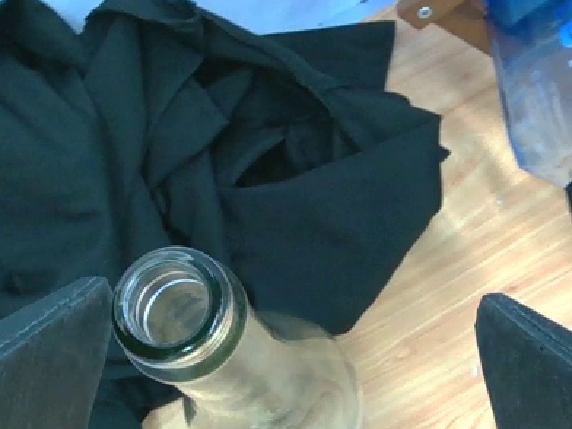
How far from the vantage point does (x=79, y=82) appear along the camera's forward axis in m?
0.384

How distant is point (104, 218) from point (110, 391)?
0.121 m

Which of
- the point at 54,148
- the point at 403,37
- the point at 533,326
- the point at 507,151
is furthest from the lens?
the point at 403,37

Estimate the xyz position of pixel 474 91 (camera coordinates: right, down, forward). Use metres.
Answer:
(0.151, -0.099, 0.503)

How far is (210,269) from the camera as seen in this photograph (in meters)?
0.150

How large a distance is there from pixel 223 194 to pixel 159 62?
95 mm

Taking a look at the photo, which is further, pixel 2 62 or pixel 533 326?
pixel 2 62

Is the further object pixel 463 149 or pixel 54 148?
pixel 463 149

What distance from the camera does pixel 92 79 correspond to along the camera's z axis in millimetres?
385

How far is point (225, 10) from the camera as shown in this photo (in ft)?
1.620

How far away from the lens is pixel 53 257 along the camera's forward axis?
37.4 cm

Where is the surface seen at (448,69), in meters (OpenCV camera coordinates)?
(0.133, -0.119, 0.514)

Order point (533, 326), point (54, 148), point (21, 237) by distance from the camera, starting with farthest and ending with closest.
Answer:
point (21, 237) > point (54, 148) > point (533, 326)

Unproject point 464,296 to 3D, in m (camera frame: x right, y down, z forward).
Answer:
(0.125, 0.057, 0.438)

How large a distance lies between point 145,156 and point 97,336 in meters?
0.277

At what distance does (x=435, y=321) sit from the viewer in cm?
43.3

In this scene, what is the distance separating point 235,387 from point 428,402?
267 millimetres

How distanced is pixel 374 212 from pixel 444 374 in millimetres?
122

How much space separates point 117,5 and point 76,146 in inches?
3.43

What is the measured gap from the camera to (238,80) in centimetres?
44.5

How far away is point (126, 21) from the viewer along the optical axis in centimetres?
37.9

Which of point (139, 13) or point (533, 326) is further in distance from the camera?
point (139, 13)

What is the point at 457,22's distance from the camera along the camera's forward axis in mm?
360
